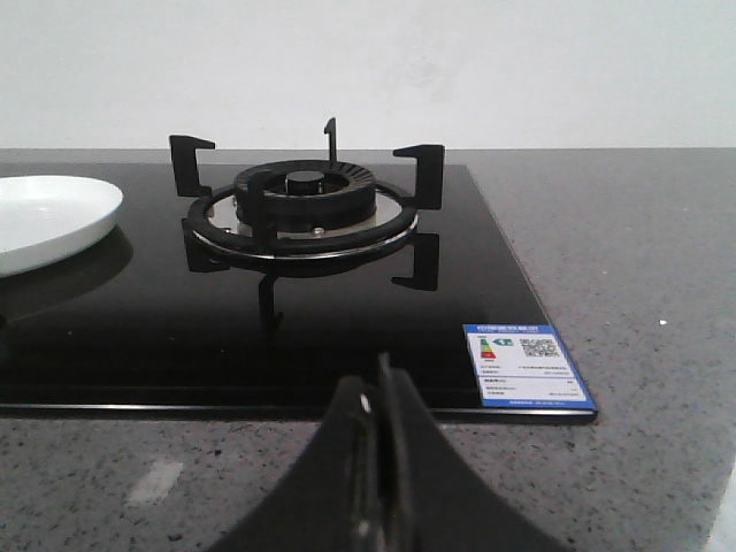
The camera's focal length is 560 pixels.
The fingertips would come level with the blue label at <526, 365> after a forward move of 13.5 cm.
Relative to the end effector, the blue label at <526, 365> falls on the right.
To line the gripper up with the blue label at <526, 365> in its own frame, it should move 7.2 cm right and 6.7 cm down.
